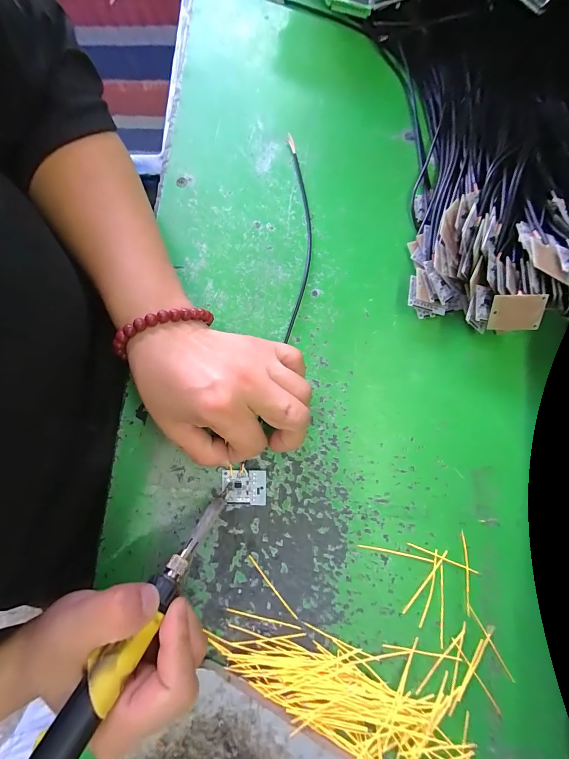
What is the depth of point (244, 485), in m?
0.237
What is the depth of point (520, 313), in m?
0.230
